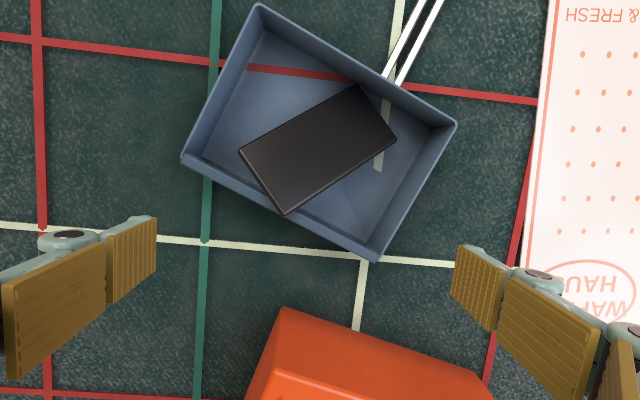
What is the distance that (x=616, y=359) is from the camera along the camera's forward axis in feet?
0.313

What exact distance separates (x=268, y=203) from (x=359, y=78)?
0.161 m

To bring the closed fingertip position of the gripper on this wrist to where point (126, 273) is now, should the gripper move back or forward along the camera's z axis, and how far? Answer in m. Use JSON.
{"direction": "back", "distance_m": 0.036}

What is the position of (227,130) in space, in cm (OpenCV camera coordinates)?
(-10.2, -7.6, 36.3)

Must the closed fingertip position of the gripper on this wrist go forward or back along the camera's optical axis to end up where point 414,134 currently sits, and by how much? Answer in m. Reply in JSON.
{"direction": "forward", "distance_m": 0.178}

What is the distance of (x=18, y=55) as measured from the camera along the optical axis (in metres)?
0.346

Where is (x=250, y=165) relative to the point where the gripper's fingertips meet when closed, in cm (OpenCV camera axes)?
(-5.8, -6.6, 10.9)

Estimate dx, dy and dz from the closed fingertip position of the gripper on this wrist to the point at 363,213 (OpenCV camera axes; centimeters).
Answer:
(5.7, -1.8, 18.9)

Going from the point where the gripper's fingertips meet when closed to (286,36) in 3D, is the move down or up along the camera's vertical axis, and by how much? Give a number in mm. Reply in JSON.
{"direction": "up", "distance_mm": 201}

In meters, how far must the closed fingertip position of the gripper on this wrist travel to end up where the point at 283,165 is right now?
0.137

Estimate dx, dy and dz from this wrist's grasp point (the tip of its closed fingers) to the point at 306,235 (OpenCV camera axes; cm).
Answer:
(-1.0, 0.8, 19.6)

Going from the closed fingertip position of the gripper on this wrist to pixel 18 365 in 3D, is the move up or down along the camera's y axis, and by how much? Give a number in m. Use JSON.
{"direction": "down", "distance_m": 0.018}

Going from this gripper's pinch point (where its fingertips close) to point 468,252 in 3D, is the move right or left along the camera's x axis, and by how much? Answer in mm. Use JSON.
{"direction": "right", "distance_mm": 90}

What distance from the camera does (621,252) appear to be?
0.409m

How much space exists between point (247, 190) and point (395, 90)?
0.562 ft

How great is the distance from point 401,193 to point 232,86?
0.215 meters

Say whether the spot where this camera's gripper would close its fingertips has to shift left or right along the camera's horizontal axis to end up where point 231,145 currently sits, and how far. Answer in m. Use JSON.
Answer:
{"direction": "left", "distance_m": 0.092}

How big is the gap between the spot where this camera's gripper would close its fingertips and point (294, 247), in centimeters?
19.6

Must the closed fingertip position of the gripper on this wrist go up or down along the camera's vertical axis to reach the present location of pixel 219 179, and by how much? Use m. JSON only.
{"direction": "up", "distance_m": 0.053}

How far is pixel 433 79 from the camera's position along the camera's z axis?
369 mm
